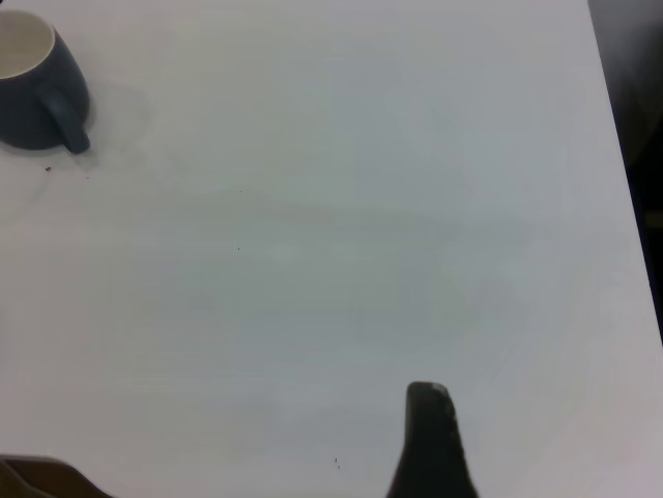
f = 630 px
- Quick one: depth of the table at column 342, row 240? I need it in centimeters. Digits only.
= 52.9
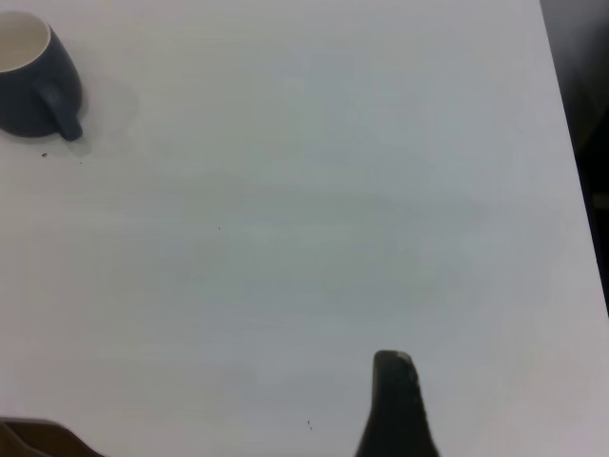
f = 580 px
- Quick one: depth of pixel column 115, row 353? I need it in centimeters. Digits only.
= 46.5
